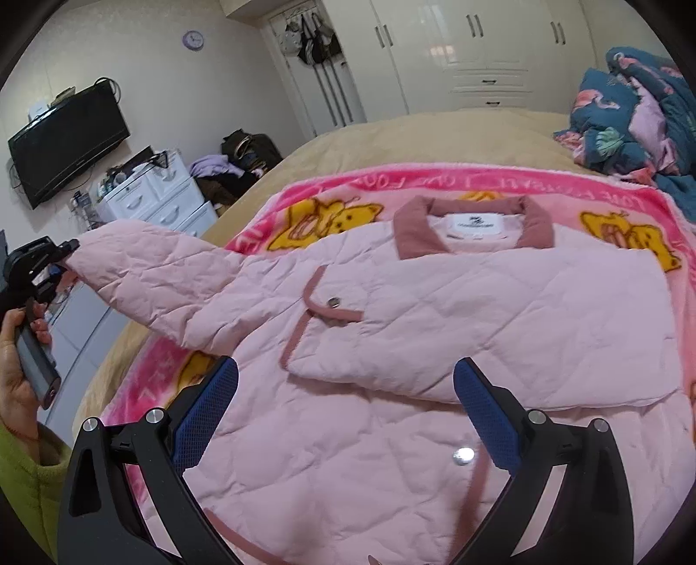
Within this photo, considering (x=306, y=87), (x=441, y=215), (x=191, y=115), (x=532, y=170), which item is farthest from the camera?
(x=306, y=87)

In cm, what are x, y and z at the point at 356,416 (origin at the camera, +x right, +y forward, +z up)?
(0.9, 21.1, -11.3)

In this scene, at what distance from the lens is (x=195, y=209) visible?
137.0cm

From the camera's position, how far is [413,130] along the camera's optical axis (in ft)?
3.172

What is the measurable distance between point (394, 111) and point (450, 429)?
8.276 ft

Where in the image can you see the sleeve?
[165,278]

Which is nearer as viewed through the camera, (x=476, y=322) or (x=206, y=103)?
(x=476, y=322)

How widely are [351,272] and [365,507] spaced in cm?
24.8

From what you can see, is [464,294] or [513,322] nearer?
[513,322]

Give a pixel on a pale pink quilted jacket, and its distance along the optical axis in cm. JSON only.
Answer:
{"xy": [435, 304], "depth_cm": 23.5}

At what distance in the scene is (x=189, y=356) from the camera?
0.349m

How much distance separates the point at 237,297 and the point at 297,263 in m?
0.102

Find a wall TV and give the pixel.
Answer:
[65, 139]

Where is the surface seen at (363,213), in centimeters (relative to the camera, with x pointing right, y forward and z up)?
(3.4, 49.4, 13.7)

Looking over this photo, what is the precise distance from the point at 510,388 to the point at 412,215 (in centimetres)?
27.0

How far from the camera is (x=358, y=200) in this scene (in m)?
0.541

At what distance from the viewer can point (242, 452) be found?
0.663ft

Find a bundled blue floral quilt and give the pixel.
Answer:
(630,113)

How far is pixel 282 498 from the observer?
16.3 cm

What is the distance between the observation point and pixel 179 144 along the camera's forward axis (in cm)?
150.2

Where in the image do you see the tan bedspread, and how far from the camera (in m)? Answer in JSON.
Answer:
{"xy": [435, 134], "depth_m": 0.851}

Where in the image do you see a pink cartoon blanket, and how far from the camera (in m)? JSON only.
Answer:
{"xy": [330, 191], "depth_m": 0.556}

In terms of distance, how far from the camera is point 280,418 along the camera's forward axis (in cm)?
22.5
